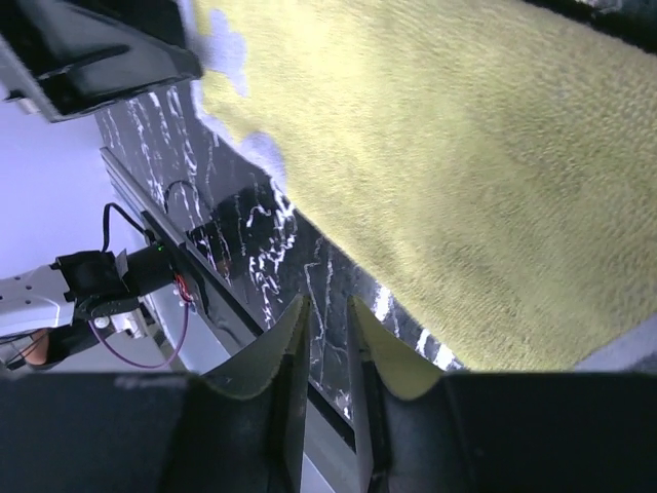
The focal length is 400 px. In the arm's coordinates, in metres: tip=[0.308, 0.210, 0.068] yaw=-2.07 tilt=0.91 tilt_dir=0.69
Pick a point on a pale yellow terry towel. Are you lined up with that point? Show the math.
Pale yellow terry towel: at (466, 143)
Spot straight below the gripper: (405, 260)
Offset right in the picture ≈ 0.021 m
Offset up in the picture ≈ 0.056 m
Picture right, in the arm's axes = (cos(yaw), sin(yaw)) = (cos(-2.07), sin(-2.07)) = (-0.479, -0.878)
Picture up, in the arm's axes = (-sin(yaw), cos(yaw)) = (0.878, -0.479)
Move = offset right × picture right + offset up × picture up = 0.021 × (-0.479, -0.878) + 0.056 × (0.878, -0.479) = (0.039, -0.045) m
Goal = tip + move = (0.308, 0.210) + (0.039, -0.045) = (0.347, 0.165) m
Length of the move = √(0.039² + (-0.045)²) = 0.060 m
Lined up (within 0.02 m)? 0.060 ≥ 0.02, so no
